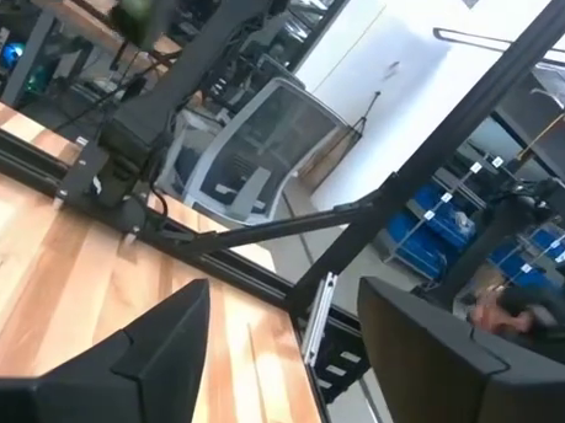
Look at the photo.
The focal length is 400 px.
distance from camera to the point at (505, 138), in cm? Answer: 497.0 centimetres
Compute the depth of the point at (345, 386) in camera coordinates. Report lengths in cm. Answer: 81.6 centimetres
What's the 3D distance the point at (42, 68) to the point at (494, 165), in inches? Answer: 190.0 inches
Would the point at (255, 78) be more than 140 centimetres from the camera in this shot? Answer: Yes
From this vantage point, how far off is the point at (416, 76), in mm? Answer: 4651 millimetres
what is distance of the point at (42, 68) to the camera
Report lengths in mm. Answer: 2141 millimetres
